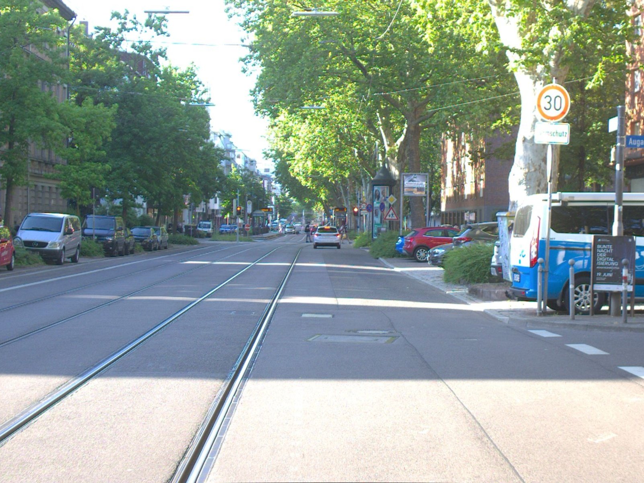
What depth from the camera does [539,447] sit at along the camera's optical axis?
9.26 m

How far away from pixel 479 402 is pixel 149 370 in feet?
13.3

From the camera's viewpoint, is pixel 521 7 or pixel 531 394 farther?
pixel 521 7

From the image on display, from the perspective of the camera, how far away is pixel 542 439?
956 cm

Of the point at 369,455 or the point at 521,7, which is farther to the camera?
the point at 521,7

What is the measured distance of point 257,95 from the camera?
73387 mm

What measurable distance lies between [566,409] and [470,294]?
2014cm

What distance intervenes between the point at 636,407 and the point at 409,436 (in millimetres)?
2558

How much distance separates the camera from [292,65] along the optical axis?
65732mm

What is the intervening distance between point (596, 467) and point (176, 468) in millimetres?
2605

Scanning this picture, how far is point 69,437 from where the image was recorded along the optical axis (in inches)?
383

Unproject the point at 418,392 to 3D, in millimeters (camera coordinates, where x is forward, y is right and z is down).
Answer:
(12300, 865, 1338)

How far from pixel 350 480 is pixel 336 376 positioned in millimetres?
5493

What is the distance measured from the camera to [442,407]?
11319mm

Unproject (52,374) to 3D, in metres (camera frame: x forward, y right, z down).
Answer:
(13.60, -2.65, 1.30)

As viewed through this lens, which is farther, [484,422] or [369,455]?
[484,422]

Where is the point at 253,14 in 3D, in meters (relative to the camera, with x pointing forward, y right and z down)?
(69.28, -3.45, -11.34)

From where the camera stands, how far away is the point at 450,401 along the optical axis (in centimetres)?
1157

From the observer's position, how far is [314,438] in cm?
979

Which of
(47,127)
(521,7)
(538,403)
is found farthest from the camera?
(47,127)

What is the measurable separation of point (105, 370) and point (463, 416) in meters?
4.73

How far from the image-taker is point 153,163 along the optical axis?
254ft

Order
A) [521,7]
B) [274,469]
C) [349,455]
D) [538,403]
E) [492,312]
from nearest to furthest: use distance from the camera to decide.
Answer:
[274,469] → [349,455] → [538,403] → [492,312] → [521,7]
